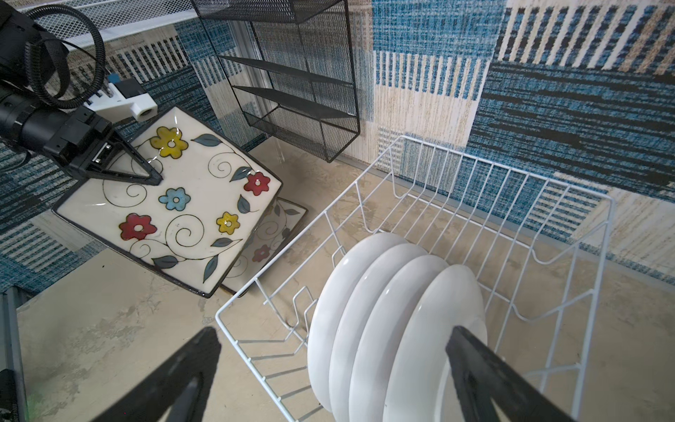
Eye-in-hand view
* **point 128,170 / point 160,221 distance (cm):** 7.8
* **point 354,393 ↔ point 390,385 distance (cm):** 3.6
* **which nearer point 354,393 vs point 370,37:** point 354,393
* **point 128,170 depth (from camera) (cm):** 33.0
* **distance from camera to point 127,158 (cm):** 33.0
